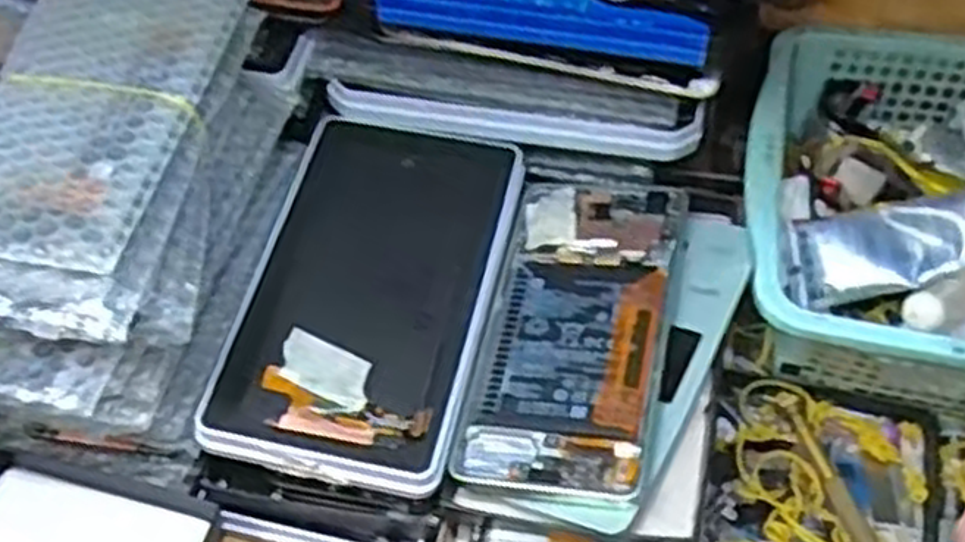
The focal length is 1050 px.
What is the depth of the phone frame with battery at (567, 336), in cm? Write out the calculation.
Edges: (608, 181), (545, 493)
Physical span: about 13.2 cm
Span in the image = sqrt((608 - 545)^2 + (493 - 181)^2) = 318 px
Distance from the camera = focal length * physical span / span in the image = 1050 * 13.2 / 318 = 43.6 cm
